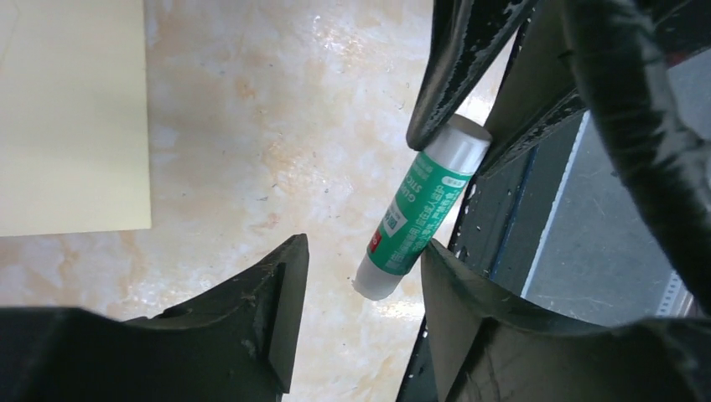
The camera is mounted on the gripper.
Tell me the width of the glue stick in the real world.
roughly 0.7 in
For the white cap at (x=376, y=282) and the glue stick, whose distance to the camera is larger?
the white cap
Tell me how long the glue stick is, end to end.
roughly 2.9 in
